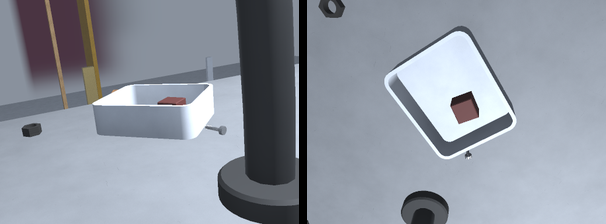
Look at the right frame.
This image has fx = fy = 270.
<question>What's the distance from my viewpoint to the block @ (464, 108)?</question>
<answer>The range from the camera to the block @ (464, 108) is 382 mm.</answer>
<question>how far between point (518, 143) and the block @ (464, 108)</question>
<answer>The distance of point (518, 143) from the block @ (464, 108) is about 123 mm.</answer>
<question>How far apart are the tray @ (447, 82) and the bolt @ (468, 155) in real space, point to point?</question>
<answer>The tray @ (447, 82) and the bolt @ (468, 155) sit about 131 mm from each other.</answer>
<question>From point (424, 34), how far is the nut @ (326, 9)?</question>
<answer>A straight line from point (424, 34) to the nut @ (326, 9) would be 131 mm long.</answer>
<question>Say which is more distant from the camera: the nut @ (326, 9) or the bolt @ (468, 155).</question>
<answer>Of the pair the nut @ (326, 9) and the bolt @ (468, 155), the one farther out is the bolt.</answer>
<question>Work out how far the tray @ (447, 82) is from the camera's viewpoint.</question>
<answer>The camera is separated from the tray @ (447, 82) by 401 mm.</answer>
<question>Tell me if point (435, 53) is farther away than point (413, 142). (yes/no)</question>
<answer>no</answer>
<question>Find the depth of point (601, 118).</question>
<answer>From the viewpoint of this photo, point (601, 118) is 410 mm away.</answer>
